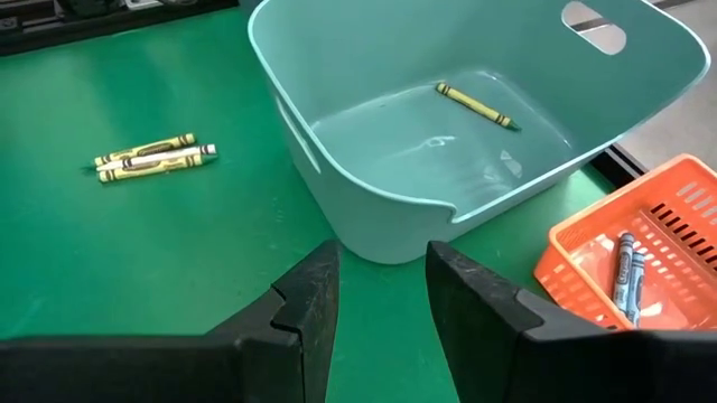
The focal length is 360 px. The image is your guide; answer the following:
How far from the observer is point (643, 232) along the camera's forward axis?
0.292 metres

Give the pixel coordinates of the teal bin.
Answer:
(335,213)

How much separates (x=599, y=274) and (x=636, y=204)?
6.9cm

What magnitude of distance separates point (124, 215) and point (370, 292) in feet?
0.641

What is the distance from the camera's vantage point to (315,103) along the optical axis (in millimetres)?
316

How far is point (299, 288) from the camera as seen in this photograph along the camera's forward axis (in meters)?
0.074

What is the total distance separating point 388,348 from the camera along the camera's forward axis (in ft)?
0.775

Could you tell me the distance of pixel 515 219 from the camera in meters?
0.295

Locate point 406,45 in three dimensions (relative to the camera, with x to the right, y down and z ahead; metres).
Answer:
(0.044, -0.136, 0.325)

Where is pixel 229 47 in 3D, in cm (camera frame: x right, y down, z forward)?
(-13.9, -16.4, 39.6)

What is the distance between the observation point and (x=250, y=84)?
0.365 m

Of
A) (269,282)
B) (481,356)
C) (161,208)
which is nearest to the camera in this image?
(481,356)

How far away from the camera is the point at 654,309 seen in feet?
0.848

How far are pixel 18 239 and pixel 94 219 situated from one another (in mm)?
50

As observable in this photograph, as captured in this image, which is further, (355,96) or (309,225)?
(355,96)

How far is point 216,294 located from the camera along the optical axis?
24.8 cm

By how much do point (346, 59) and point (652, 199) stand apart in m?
0.275

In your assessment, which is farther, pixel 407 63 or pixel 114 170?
pixel 407 63
